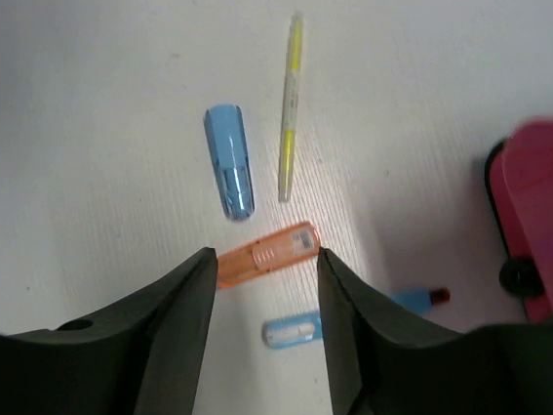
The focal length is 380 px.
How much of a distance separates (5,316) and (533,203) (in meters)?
0.323

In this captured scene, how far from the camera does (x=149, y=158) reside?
0.285 meters

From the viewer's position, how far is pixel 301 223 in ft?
0.910

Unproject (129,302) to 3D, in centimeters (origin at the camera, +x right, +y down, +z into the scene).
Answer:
(-3.5, 2.3, 9.1)

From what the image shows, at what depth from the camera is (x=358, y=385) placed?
7.3 centimetres

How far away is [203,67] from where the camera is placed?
299 millimetres

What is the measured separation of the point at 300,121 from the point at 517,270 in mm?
188

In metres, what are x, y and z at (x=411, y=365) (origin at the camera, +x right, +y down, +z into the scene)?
(0.017, 0.019, 0.046)

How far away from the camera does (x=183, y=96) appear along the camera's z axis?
29.5 centimetres

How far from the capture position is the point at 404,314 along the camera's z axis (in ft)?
0.275

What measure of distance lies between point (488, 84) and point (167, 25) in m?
0.267

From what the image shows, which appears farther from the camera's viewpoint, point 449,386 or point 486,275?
point 486,275

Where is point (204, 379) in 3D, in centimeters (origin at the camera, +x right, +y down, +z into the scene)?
(-5.1, 12.0, 26.5)

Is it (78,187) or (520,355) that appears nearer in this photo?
(520,355)

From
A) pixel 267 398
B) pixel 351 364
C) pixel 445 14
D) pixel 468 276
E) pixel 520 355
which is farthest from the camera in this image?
pixel 445 14

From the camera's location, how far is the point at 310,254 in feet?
0.895

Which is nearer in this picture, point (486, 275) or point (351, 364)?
point (351, 364)

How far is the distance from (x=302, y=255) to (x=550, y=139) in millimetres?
165

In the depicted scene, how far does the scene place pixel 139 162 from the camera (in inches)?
11.20

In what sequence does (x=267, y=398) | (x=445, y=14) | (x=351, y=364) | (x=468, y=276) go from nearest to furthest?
(x=351, y=364) → (x=267, y=398) → (x=468, y=276) → (x=445, y=14)

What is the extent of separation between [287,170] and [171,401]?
215 millimetres

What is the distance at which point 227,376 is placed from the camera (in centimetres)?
26.7

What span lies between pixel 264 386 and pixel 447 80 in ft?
0.918
